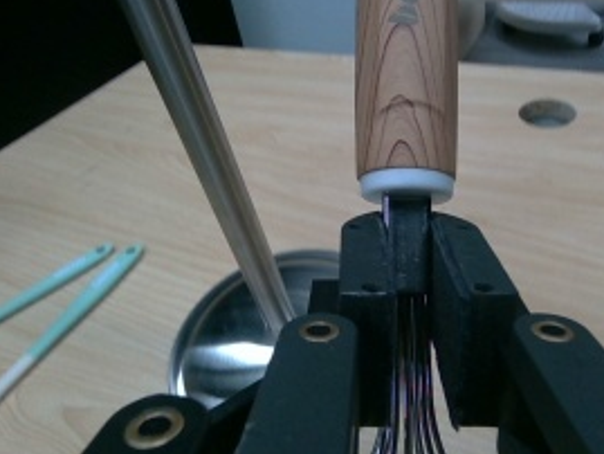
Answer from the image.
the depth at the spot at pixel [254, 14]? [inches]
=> approximately 70.0 inches
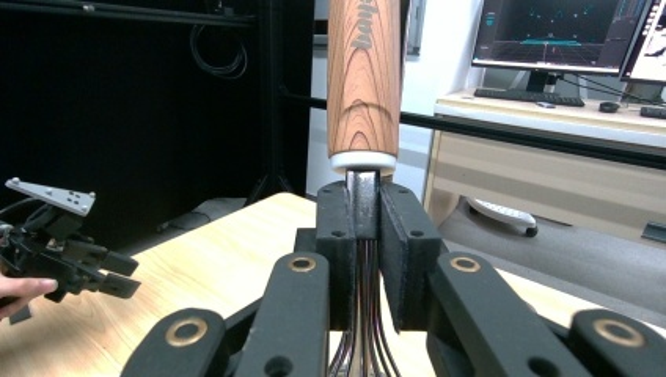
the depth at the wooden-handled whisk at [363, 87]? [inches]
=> approximately 4.3 inches
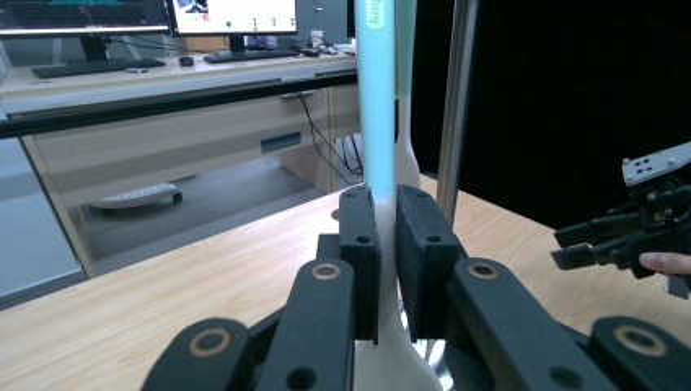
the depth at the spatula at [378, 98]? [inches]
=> approximately 3.8 inches
